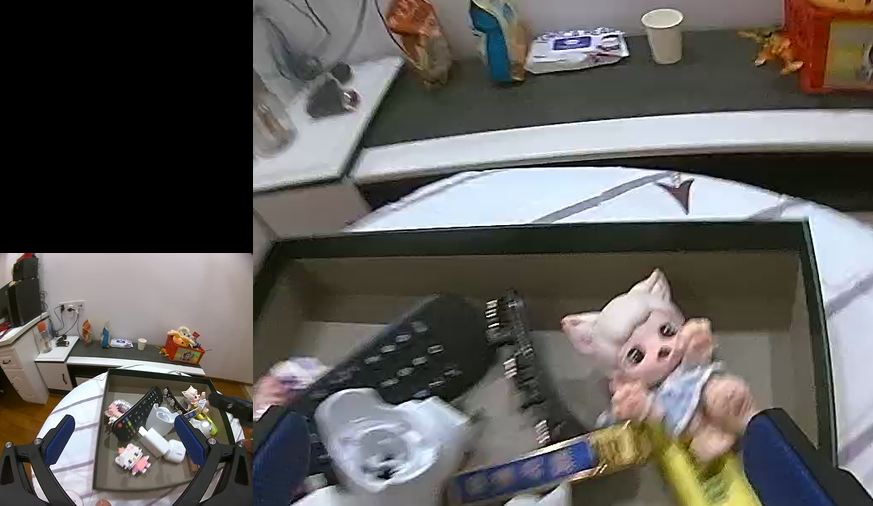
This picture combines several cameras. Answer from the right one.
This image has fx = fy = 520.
Prompt: Taking depth into account, what's the distance between the black remote at (407, 354) and the cat-eared doll at (660, 354), in metres?
Response: 0.115 meters

Prompt: If I'm looking through this camera, how far away is the black remote at (407, 354), in metres?
Response: 0.230 meters

Prompt: Find out if the dark-rimmed grey box at (805, 278) is farther than 0.3 meters from the camera
Response: no

Prompt: Relative to the blue-gold box at (551, 469), how far back does the point at (499, 153) sit, in metres?
Response: 0.674 meters

Prompt: How far are the point at (713, 471) and the dark-rimmed grey box at (805, 278) from each other, in metres?
Response: 0.084 meters

Prompt: Please tell me the depth of the cat-eared doll at (660, 354) as seen from the camera. Use metres.
Response: 0.193 meters

